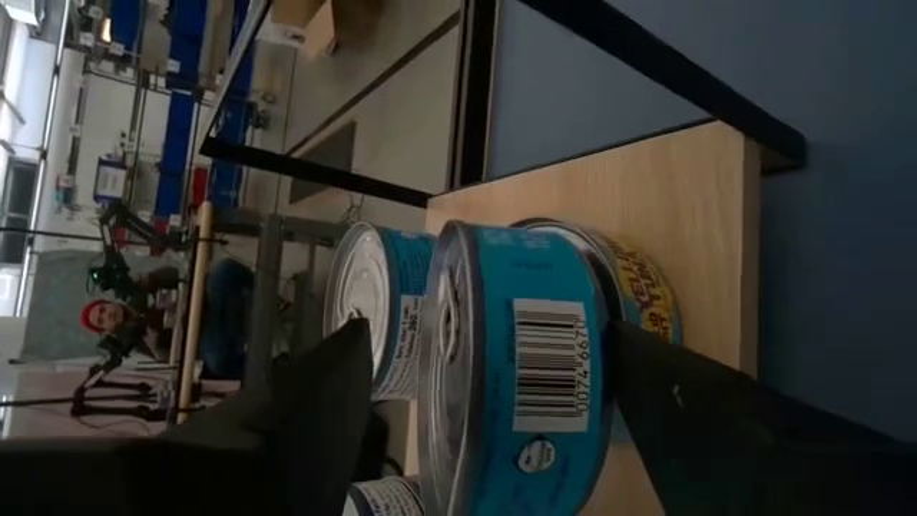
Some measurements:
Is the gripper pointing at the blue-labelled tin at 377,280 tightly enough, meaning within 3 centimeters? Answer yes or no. no
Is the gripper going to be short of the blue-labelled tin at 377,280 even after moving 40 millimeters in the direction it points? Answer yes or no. yes
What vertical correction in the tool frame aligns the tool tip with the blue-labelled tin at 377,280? 2.1 centimeters down
